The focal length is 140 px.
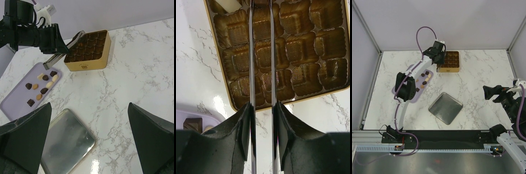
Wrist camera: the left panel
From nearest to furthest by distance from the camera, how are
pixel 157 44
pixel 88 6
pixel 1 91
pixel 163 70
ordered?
pixel 163 70 → pixel 157 44 → pixel 88 6 → pixel 1 91

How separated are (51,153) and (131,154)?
26.2cm

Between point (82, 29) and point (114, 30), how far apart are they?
17.2 cm

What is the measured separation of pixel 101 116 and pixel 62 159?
0.609ft

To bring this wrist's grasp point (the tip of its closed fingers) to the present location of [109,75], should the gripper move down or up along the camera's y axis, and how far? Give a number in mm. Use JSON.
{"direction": "up", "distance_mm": 67}

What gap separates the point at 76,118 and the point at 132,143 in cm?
20.4

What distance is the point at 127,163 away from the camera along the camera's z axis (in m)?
0.375

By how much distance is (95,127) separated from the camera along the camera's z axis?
1.523 feet

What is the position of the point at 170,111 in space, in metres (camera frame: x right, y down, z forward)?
(0.243, 0.070, 0.400)

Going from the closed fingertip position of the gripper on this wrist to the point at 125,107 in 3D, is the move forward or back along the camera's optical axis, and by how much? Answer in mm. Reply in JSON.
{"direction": "forward", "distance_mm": 312}

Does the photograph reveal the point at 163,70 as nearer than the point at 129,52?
Yes

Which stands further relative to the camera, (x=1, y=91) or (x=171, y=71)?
(x=1, y=91)

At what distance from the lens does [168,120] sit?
1.282 feet

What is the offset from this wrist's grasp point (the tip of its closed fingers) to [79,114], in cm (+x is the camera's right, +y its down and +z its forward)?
(-2.9, 7.9, 36.5)

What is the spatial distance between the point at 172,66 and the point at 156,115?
0.189 meters

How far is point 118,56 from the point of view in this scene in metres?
0.593

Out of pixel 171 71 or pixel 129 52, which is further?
pixel 129 52

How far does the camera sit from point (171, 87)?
0.435 metres

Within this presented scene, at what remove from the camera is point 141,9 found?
612 millimetres

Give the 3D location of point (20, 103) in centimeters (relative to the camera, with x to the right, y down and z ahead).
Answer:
(-31.1, 7.9, 66.8)

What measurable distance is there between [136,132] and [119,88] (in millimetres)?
394

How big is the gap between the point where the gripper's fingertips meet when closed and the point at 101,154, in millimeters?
320

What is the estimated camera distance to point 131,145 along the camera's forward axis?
393mm

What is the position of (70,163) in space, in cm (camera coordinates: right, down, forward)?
(-4.9, 23.4, 43.0)

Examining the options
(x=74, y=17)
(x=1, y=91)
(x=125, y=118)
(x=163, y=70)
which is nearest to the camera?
(x=125, y=118)

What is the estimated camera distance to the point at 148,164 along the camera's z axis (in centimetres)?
9.7

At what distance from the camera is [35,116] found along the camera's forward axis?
0.109 m
